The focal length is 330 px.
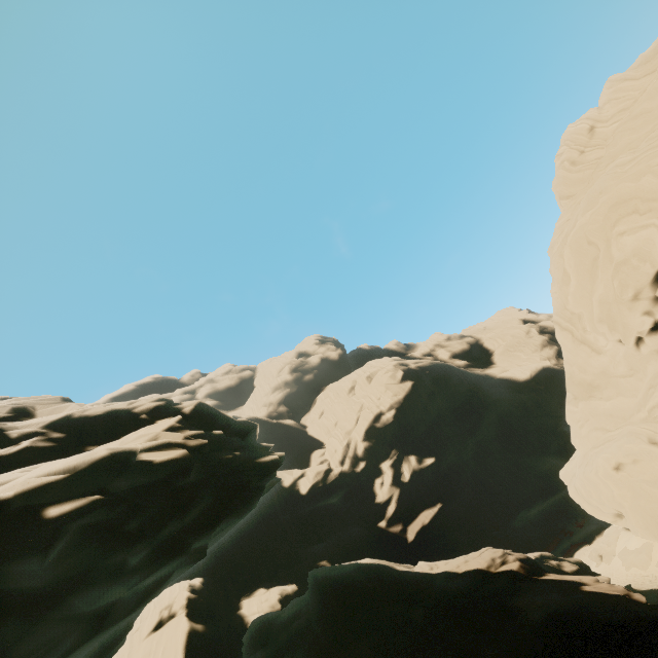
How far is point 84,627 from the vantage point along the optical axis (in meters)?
7.61

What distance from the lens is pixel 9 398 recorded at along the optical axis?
19422 mm

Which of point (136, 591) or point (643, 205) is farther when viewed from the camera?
point (643, 205)

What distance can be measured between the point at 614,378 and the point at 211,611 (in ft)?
142

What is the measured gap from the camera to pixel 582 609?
40.2ft

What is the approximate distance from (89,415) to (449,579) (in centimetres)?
1788

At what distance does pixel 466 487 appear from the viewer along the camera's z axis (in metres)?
49.3

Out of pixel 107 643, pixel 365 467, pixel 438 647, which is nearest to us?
pixel 438 647

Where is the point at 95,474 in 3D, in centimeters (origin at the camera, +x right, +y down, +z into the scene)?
(-528, 329, 743)

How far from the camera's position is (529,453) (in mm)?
55906

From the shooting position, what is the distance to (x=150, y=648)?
28.3 m

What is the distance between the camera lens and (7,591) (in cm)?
659

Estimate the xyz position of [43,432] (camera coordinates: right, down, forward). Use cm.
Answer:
(-1135, 411, 1309)

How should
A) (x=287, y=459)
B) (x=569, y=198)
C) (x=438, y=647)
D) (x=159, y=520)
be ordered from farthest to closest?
(x=287, y=459), (x=569, y=198), (x=438, y=647), (x=159, y=520)

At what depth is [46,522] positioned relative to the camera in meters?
6.44

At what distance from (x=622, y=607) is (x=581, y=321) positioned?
76.5 ft

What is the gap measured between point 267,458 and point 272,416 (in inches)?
2406

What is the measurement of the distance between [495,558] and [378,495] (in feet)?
116

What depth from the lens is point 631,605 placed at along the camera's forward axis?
12039mm

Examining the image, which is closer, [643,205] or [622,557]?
[643,205]

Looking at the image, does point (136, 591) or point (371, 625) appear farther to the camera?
point (371, 625)

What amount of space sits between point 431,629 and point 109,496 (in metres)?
14.5

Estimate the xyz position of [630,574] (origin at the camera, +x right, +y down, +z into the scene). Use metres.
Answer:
(21.84, 17.75, 23.81)
